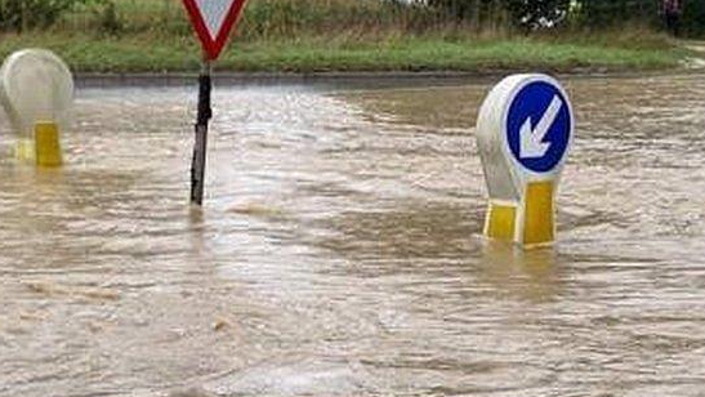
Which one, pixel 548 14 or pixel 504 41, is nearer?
pixel 504 41

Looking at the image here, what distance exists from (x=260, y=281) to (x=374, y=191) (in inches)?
162

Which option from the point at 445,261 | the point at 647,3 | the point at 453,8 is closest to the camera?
the point at 445,261

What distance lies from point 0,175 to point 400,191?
321cm

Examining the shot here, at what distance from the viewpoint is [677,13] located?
170ft

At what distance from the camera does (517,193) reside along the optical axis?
33.9ft

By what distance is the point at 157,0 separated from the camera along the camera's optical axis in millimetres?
34412

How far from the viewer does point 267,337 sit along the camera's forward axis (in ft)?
25.2

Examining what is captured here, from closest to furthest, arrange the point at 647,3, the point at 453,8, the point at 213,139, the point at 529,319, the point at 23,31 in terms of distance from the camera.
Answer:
the point at 529,319, the point at 213,139, the point at 23,31, the point at 453,8, the point at 647,3

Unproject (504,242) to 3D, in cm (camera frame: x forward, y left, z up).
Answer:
(1042, -93, -27)

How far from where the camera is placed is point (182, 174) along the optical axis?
13893 millimetres

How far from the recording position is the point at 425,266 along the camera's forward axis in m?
9.68

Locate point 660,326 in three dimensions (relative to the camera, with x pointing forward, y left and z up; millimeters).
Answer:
(7980, -1446, -601)

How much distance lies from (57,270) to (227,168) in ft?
16.7

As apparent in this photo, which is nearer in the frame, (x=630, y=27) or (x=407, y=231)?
(x=407, y=231)

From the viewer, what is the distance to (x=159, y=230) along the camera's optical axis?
1087 cm

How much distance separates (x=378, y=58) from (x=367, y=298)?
2036cm

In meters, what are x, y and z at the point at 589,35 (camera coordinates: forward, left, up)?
(37.24, -5.22, 3.59)

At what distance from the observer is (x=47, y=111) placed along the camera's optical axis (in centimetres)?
1419

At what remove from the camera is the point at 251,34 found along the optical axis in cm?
3246

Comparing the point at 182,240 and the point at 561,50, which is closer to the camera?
the point at 182,240

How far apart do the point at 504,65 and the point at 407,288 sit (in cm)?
2041

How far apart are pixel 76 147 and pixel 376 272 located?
7.11m
